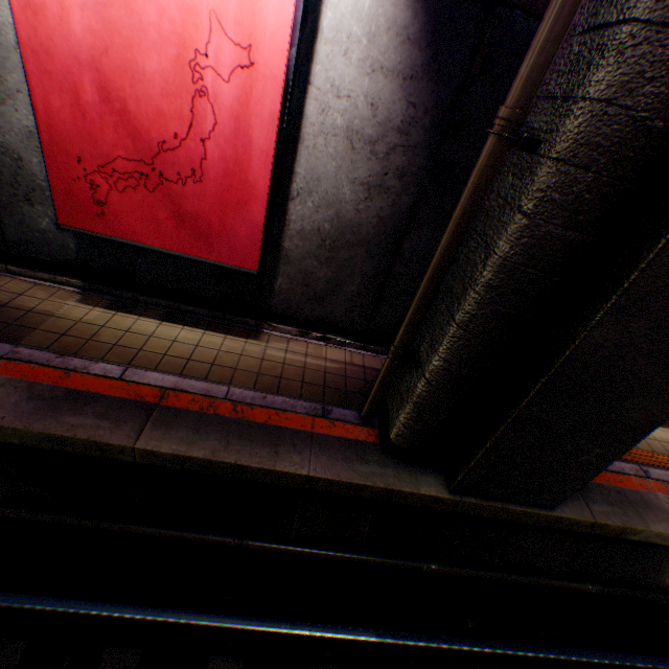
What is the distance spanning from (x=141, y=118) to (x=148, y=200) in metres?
0.89

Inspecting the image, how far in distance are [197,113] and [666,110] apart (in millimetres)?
4101

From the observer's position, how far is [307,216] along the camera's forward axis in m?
4.97

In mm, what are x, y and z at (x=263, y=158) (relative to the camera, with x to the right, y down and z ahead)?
(-828, -2066, 3924)

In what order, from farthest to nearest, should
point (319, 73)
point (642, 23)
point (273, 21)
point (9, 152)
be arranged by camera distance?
1. point (9, 152)
2. point (319, 73)
3. point (273, 21)
4. point (642, 23)

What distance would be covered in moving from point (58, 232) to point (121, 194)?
189cm

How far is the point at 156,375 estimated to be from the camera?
181 inches

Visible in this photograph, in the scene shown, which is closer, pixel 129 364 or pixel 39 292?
pixel 129 364

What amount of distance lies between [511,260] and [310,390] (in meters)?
3.27

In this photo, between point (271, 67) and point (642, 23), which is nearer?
point (642, 23)

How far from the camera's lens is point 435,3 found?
3.63 m

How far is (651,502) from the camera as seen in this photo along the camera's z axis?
5117mm

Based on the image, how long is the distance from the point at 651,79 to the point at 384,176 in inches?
114

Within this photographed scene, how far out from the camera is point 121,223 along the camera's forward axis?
14.4 feet

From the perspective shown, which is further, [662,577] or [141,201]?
[662,577]

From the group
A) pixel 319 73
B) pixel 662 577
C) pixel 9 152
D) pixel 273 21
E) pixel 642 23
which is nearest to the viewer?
pixel 642 23

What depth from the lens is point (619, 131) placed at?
2.32 meters

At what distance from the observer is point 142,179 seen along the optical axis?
4078 mm

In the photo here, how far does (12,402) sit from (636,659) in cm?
807

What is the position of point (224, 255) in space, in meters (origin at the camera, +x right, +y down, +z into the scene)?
(-1.53, -1.09, 4.64)

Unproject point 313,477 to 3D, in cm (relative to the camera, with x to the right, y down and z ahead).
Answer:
(-26, 174, 407)

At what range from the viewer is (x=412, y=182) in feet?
15.4

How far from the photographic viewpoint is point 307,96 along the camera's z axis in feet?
13.5
